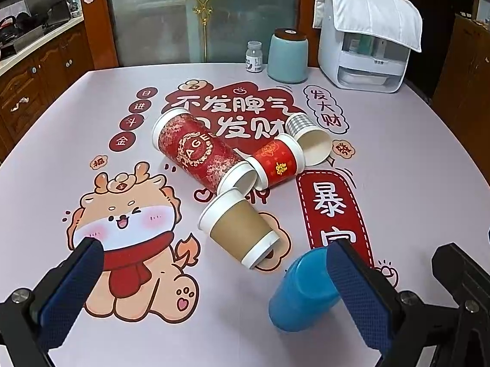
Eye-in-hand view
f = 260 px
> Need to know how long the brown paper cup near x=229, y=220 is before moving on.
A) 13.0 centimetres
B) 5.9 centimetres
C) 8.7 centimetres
C)
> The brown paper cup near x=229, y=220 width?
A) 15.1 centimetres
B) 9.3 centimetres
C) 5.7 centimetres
C)
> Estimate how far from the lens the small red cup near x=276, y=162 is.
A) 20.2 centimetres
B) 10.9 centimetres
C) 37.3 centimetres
C)
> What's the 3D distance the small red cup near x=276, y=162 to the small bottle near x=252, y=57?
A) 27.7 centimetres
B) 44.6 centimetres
B)
